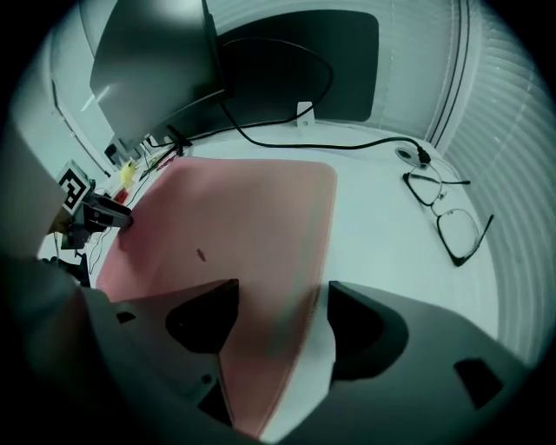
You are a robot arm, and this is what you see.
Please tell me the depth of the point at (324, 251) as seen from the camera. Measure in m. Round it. 0.13 meters
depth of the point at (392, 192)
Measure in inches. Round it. 6 inches
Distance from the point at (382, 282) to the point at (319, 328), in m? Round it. 0.07 meters
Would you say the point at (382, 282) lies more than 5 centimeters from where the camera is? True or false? true
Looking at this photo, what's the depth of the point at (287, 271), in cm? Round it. 12 centimeters
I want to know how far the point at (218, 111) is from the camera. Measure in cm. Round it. 27 centimeters
